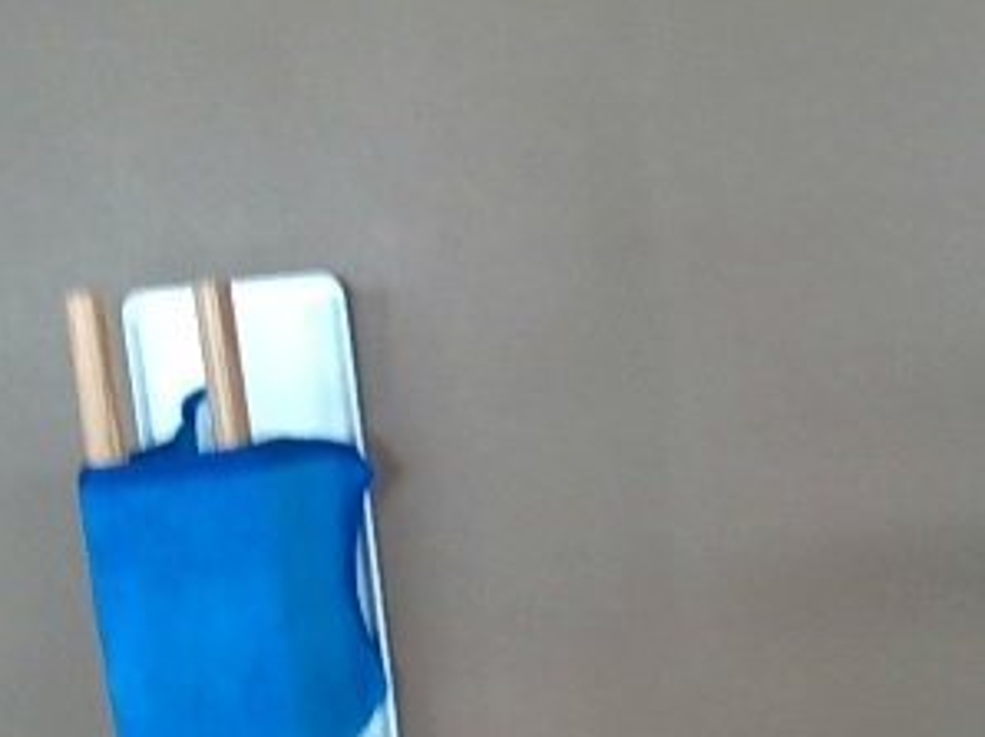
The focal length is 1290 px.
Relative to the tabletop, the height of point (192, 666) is 0.12 m.
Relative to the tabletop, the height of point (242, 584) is 0.11 m.
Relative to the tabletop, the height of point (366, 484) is 0.02 m.
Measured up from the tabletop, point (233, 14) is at 0.00 m.
